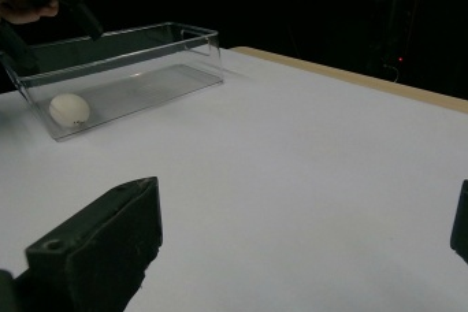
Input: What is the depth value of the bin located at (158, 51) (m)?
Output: I'd estimate 0.391m.
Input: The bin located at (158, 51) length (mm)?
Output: Roughly 257mm.
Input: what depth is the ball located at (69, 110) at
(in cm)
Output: The camera is 35.3cm from the ball located at (69, 110).
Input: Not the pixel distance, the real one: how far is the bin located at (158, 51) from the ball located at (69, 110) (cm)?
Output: approx 13.0cm
